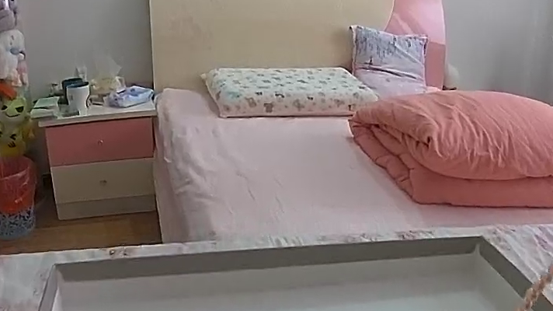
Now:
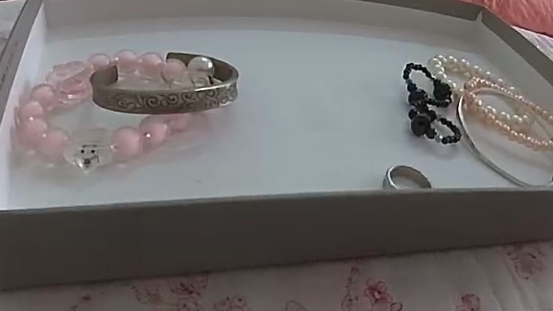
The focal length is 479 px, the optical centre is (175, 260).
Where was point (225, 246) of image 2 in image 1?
out of view
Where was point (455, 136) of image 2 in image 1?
out of view
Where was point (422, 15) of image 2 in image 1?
[420, 261]
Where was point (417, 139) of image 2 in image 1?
out of view
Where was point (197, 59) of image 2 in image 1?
out of view
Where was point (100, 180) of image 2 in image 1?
out of view
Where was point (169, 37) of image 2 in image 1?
out of view
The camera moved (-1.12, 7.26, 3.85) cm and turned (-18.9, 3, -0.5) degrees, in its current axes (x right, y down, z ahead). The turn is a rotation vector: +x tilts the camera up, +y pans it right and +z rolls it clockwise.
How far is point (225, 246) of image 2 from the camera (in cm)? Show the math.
Match in image 1: out of view, so can't triangulate
Depth ≈ 14.0 cm
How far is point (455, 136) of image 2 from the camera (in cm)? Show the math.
Match in image 1: out of view, so can't triangulate
Depth ≈ 19.4 cm
